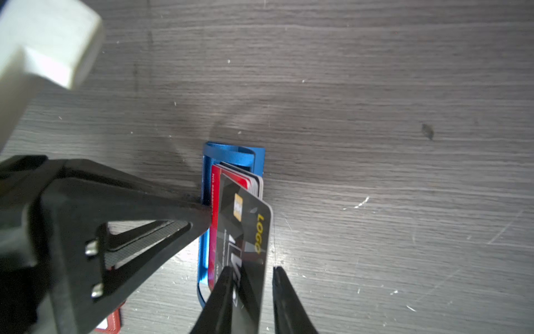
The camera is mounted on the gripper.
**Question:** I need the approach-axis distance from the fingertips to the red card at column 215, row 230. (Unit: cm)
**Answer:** Estimated 3.0 cm.

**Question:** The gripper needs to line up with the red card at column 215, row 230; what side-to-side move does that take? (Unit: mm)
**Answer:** It's 30 mm left.

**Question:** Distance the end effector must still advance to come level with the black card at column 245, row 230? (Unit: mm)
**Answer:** Close to 7 mm.

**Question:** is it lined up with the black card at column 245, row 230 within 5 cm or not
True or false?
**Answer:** true

